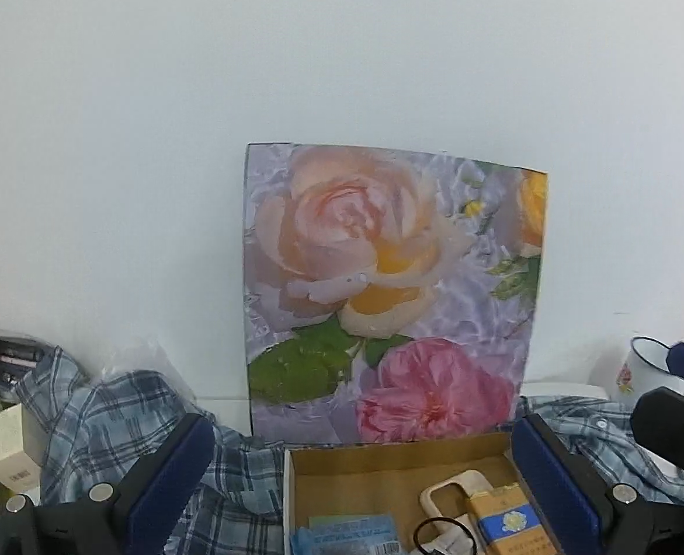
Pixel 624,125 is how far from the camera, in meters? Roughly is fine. 0.34
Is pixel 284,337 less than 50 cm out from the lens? yes
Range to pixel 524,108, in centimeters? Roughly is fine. 33
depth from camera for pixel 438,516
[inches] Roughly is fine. 10
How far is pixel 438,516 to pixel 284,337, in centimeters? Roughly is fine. 22
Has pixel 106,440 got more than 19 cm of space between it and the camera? yes
